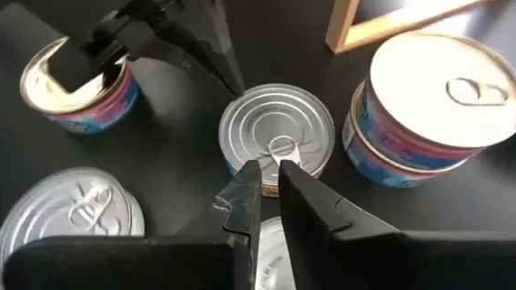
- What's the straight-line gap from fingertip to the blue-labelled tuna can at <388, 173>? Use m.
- That's about 0.133 m.
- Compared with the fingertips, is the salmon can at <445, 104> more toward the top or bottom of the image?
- The salmon can at <445, 104> is nearer the top of the image than the fingertips.
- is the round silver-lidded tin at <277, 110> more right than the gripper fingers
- yes
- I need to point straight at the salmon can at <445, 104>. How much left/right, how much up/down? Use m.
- The move is 0.107 m right and 0.006 m up.
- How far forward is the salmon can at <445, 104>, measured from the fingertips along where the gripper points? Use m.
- Still 0.070 m.
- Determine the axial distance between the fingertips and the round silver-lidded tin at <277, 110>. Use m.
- About 0.124 m, forward only.
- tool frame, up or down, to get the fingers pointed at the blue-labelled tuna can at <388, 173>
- For pointing at the blue-labelled tuna can at <388, 173>, the required vertical shift in the end effector's frame is down.
